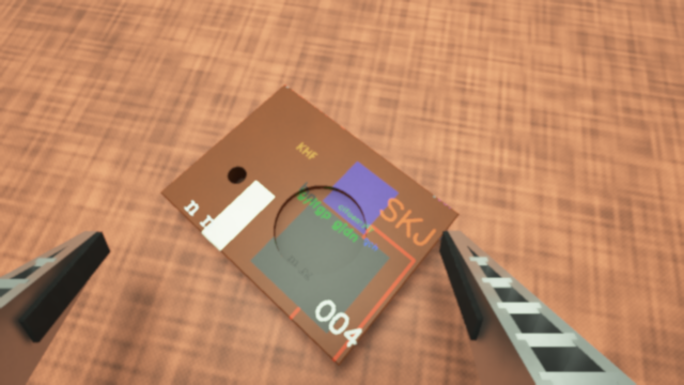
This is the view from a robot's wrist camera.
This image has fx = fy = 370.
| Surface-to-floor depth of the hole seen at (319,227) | 3 mm |
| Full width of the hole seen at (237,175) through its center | 7 mm |
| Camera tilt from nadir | 23 deg |
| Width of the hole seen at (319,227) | 32 mm |
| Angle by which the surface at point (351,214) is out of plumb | 90 deg |
